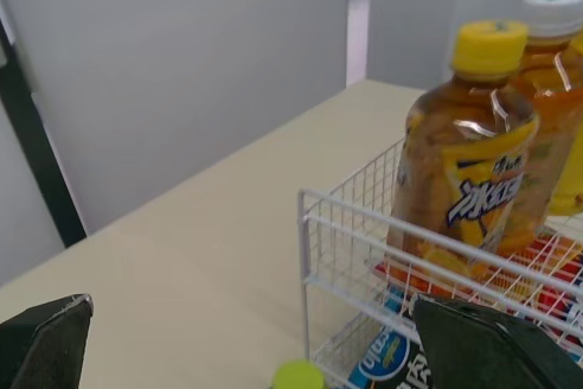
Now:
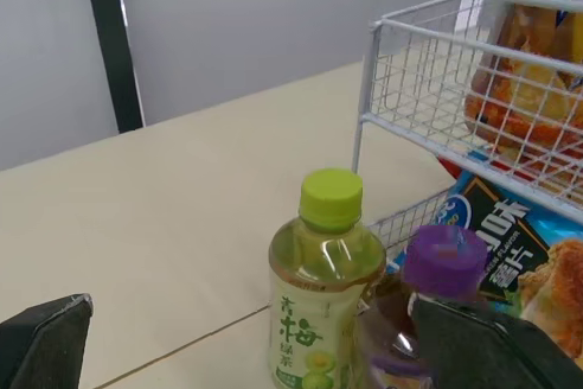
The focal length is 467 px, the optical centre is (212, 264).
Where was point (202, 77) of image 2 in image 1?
[131, 169]
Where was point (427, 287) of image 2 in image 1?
out of view
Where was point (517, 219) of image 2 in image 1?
hidden
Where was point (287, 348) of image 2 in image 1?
out of view
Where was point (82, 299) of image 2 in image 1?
on the gripper
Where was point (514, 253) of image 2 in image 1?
hidden
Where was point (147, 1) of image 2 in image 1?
[67, 114]
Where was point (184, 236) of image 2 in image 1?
[155, 365]
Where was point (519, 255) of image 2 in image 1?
hidden
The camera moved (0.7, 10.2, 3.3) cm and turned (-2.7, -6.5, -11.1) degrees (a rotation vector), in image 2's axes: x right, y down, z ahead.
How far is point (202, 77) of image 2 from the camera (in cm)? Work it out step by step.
Same point in image 1: (131, 169)
Lens distortion: small
Corrected for the turn = (131, 169) rotated by (2.7, 6.5, 11.1) degrees = (206, 138)
Parallax in y = 138 - 77 = 61 px
Pixels from centre = 138 - 264 = -126 px
Depth = (focal length * move down - pixels from centre * move ahead) / parallax = (467 * 10.2 - (-126) * 3.3) / 61 = (4763.4 - (-415.8)) / 61 = 5179.2 / 61 = 84.9 cm
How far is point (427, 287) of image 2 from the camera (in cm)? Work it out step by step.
Same point in image 1: out of view, so can't triangulate
Estimated depth ~ 18.6 cm
